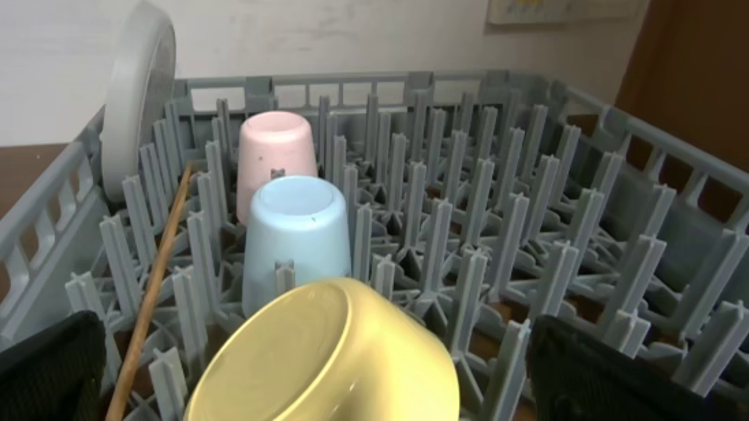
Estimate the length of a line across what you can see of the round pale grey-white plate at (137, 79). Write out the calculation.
Real size ≈ 16.6 cm
Opposite edges: (118, 201), (155, 8)
Size in pixels = √((155 - 118)² + (201 - 8)²) = 197 px
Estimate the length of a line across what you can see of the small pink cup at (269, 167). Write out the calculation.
Real size ≈ 6.5 cm
Opposite edges: (238, 167), (316, 167)
Size in pixels = 316 - 238 = 78 px
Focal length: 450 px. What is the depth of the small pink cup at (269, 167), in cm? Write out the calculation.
Depth = focal length × real size / size in pixels = 450 × 6.5 / 78 = 37.5 cm
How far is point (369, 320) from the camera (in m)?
0.17
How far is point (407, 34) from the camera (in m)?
0.61
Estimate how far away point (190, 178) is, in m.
0.47
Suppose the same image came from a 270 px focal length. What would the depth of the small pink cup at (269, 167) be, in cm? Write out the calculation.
Depth = focal length × real size / size in pixels = 270 × 6.5 / 78 = 22.5 cm
